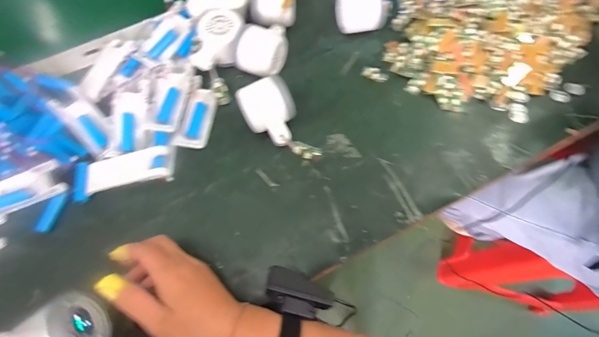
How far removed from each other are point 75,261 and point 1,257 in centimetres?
9.7

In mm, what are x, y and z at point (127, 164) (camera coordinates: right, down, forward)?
(-209, -5, 379)

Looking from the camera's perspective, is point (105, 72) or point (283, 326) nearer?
point (283, 326)

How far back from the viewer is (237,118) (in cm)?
41.7

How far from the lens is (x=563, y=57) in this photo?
0.43 meters

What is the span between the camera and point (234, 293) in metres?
0.33

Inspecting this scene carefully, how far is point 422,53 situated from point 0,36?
91.5 centimetres

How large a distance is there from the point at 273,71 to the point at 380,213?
0.24 metres

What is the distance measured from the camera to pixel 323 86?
0.43 m

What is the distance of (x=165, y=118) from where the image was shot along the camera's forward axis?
0.40 metres

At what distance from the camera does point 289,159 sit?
39.9 cm

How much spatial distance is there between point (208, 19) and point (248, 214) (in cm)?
26.5

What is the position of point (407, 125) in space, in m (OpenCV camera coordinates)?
(0.143, -0.057, 0.416)

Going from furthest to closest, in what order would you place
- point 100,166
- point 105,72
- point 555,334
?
point 555,334, point 105,72, point 100,166

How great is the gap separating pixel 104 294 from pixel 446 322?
3.361 ft

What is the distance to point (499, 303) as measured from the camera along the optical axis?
0.95 meters

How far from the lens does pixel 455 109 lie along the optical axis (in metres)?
0.42

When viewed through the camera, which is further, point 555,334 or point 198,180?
point 555,334

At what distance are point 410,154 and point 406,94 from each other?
0.09 meters

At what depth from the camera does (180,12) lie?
0.45 meters

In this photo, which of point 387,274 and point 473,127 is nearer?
point 473,127

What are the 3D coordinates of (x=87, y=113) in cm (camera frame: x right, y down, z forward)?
(-27.4, -7.1, 40.4)

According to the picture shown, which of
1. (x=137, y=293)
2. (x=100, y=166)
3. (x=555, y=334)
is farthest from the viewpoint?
(x=555, y=334)
